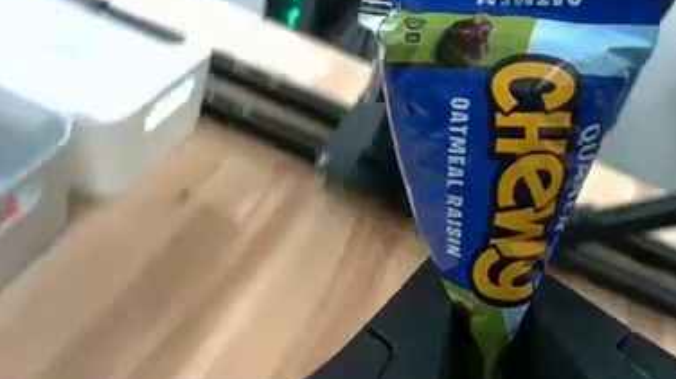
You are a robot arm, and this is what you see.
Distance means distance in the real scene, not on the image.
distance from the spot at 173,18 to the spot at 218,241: 285 millimetres
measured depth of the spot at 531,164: 71 millimetres
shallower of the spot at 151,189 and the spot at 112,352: The spot at 112,352
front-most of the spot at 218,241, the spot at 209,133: The spot at 218,241
